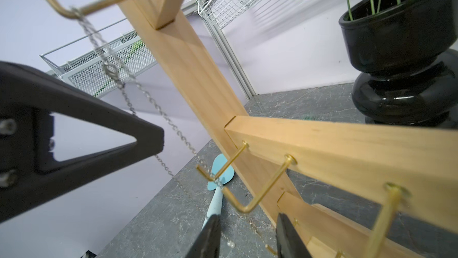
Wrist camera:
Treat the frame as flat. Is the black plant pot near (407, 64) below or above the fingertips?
In the frame, the black plant pot near (407, 64) is above the fingertips.

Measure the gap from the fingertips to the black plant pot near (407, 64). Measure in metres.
The fingertips are 0.189 m from the black plant pot near (407, 64).

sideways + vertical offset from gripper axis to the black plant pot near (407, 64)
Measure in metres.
To line the gripper up with the black plant pot near (407, 64) in its own frame, it should move 0.145 m right and 0.064 m up.

